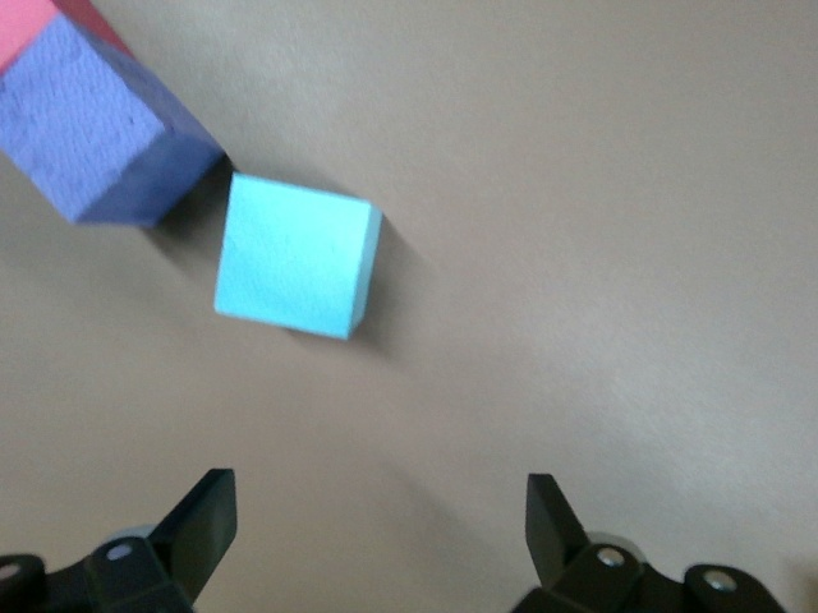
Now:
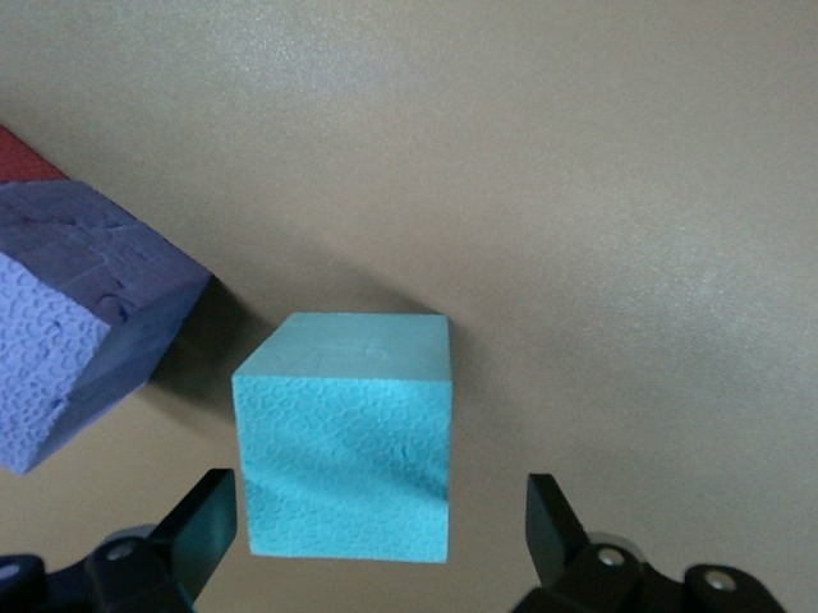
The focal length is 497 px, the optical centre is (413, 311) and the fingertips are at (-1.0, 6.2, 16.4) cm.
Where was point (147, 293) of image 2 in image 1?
[186, 131]
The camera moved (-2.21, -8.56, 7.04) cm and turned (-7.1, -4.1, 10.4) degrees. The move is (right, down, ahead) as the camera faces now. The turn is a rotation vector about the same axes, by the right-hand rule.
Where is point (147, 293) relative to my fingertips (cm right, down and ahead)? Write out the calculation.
In image 1: (186, 131)
Lens distortion: small
Without the rotation = (186, 131) rotated by (7.1, 4.1, -10.4) degrees = (183, 108)
Shift in y = 108 - 293 = -185 px
Pixels from centre = 108 - 311 = -203 px
Depth = (focal length · move down - pixels from centre · move ahead) / shift = (497 · (-8.56) - (-203) · 7.04) / (-185) = (-4254.32 - (-1429.12)) / (-185) = -2825.2 / (-185) = 15.3 cm
Right of the camera = (x - centre x) · depth / focal length = (147 - 413) · 15.3 / 497 = -8.2 cm
Down from the camera = (y - centre y) · depth / focal length = (293 - 311) · 15.3 / 497 = -0.6 cm
Offset = (right, down, depth) - fingertips = (-8.2, -0.6, 15.3) - (-1.0, 6.2, 16.4) = (-7.2, -6.8, -1.1) cm
Between the fingers? no
